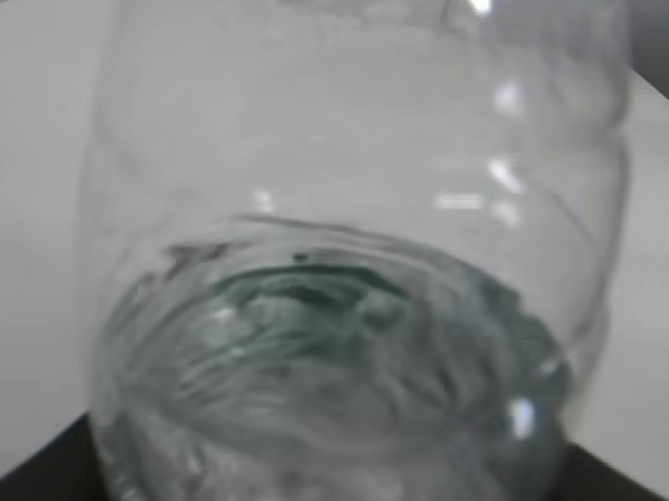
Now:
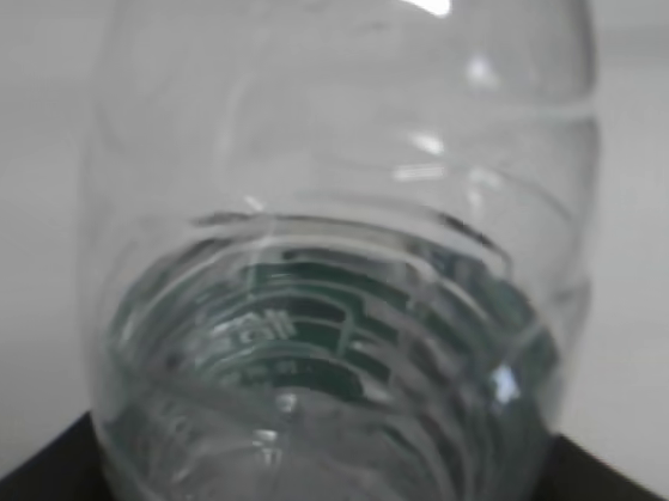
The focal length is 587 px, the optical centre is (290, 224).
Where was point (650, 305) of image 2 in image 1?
[635, 335]
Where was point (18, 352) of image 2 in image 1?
[115, 245]
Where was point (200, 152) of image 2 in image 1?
[274, 146]
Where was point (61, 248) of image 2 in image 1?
[152, 184]
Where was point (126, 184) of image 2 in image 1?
[209, 153]
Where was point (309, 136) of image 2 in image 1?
[366, 158]
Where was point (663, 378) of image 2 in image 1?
[640, 382]
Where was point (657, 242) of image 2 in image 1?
[645, 296]
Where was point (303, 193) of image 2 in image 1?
[359, 195]
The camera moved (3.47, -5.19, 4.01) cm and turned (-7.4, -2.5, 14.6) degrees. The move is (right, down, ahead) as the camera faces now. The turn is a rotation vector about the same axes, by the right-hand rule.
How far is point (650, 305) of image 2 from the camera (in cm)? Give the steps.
Same point in image 1: (635, 335)
Lens distortion: small
Corrected for the turn = (635, 335) rotated by (7.4, 2.5, -14.6) degrees = (676, 166)
Shift in y = 166 - 305 = -139 px
Pixels from centre = 166 - 224 = -58 px
Depth = (focal length * move down - pixels from centre * move ahead) / shift = (587 * (-5.19) - (-58) * 4.01) / (-139) = (-3046.53 - (-232.58)) / (-139) = -2813.95 / (-139) = 20.2 cm
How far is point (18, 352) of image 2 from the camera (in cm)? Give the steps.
Same point in image 1: (115, 245)
Lens distortion: small
Corrected for the turn = (115, 245) rotated by (7.4, 2.5, -14.6) degrees = (144, 210)
Shift in y = 210 - 352 = -142 px
Pixels from centre = 210 - 224 = -14 px
Depth = (focal length * move down - pixels from centre * move ahead) / shift = (587 * (-5.19) - (-14) * 4.01) / (-142) = (-3046.53 - (-56.14)) / (-142) = -2990.39 / (-142) = 21.1 cm
